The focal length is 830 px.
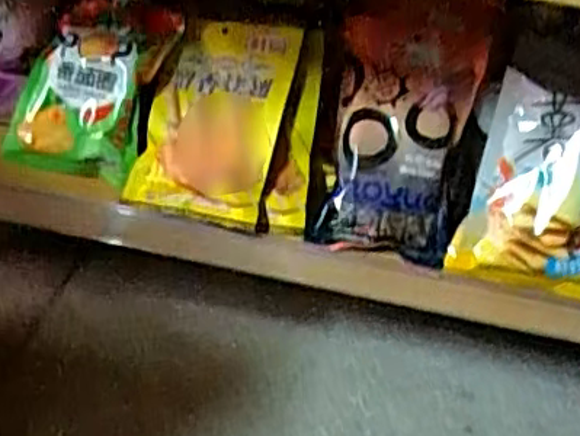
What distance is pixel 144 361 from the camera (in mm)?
927

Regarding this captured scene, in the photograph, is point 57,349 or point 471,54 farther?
point 57,349

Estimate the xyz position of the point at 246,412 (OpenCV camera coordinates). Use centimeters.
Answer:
(-4.5, 20.0, 85.4)

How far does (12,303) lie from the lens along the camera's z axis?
942 mm

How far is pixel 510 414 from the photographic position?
2.792 feet

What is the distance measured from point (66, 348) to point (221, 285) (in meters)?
0.204

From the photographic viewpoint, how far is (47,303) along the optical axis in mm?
942

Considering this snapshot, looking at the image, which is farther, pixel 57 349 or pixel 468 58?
pixel 57 349

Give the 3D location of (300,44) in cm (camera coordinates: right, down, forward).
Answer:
(1.1, -18.8, 90.4)

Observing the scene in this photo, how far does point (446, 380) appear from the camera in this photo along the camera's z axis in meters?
0.884

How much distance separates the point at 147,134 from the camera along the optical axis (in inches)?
36.03

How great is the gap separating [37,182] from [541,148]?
0.516m

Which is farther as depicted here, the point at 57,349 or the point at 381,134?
the point at 57,349

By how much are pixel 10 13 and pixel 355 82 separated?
0.355 meters

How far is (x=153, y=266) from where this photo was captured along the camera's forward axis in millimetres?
891

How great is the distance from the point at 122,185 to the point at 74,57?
0.143 m

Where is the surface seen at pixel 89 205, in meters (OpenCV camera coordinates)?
(-0.212, -0.013, 0.890)

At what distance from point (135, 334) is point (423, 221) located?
1.134 feet

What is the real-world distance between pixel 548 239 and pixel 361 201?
0.623 ft

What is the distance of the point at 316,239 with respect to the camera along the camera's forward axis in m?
0.856

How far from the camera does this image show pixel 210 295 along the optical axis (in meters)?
0.905
